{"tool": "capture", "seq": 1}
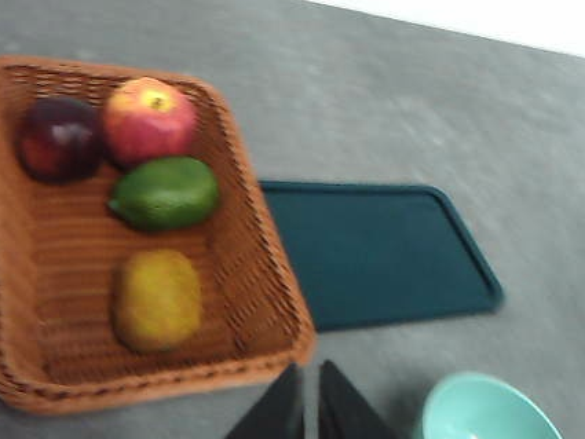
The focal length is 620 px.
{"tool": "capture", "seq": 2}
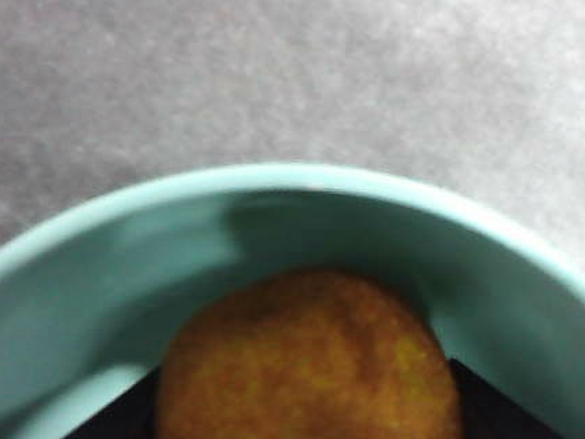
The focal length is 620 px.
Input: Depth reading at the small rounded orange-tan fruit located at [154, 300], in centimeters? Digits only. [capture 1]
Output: 39.7
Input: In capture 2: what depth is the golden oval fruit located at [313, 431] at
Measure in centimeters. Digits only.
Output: 8.8
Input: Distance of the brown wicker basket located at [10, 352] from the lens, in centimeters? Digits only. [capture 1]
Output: 33.6
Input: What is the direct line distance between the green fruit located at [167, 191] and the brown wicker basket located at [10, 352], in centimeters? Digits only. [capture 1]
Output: 16.5
